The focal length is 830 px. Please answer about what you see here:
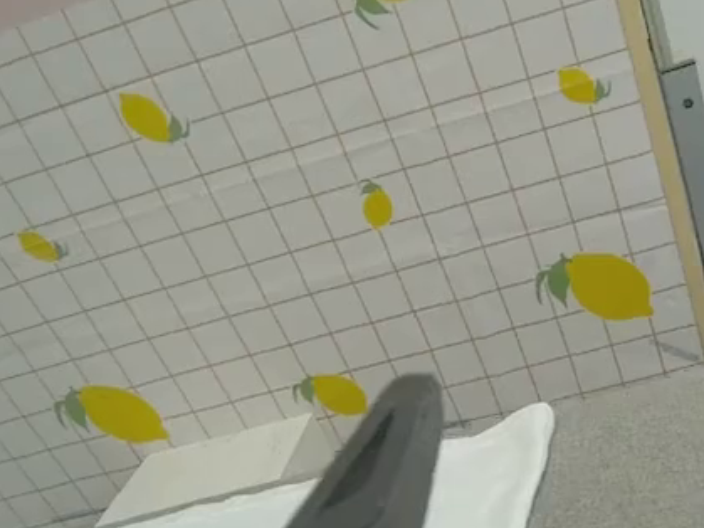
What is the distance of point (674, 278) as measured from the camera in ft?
2.71

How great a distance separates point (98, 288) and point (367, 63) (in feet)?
1.31

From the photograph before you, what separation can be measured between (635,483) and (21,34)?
0.79 m

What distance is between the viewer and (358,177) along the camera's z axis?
34.42 inches

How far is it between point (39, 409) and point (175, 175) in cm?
36.6

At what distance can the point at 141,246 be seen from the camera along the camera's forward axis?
0.97 m

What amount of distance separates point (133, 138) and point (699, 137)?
1.985ft

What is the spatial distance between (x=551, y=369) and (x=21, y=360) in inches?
24.08

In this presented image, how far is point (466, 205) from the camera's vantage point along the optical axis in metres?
0.86

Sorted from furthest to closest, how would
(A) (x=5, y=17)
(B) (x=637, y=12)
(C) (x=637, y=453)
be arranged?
1. (A) (x=5, y=17)
2. (B) (x=637, y=12)
3. (C) (x=637, y=453)

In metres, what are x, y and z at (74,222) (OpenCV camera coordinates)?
(-0.279, -0.040, 0.976)

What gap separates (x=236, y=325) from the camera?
3.229 ft

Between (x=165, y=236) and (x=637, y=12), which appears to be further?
(x=165, y=236)

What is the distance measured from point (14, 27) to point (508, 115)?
474mm

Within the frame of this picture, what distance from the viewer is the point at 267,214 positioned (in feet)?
3.01

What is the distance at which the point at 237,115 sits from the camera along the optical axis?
88.3 cm

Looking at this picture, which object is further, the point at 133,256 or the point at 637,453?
the point at 133,256

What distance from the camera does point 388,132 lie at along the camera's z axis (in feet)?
2.78

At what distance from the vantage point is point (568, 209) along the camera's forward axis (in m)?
0.83

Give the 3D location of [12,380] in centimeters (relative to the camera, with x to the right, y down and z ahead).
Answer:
(-38.2, 14.0, 108.5)

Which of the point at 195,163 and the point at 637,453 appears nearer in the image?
the point at 637,453

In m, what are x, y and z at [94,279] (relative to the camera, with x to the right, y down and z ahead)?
(-0.268, 0.021, 0.999)

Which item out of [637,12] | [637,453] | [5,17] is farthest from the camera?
[5,17]
